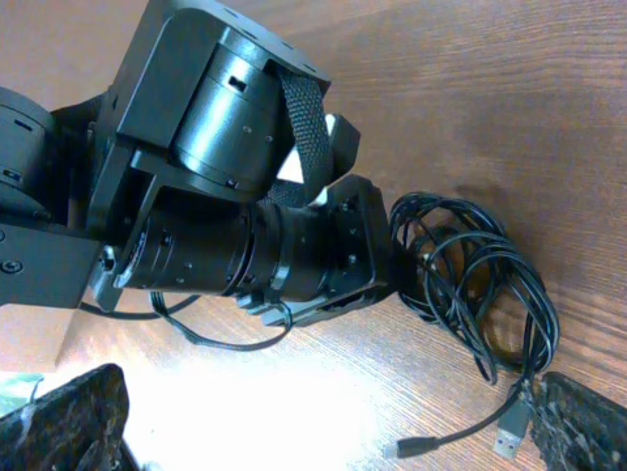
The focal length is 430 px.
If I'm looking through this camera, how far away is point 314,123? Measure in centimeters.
15.6 centimetres
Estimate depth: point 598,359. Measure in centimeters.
21.9 centimetres
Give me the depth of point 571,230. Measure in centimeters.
24.8 centimetres
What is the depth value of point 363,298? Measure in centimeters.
23.7 centimetres
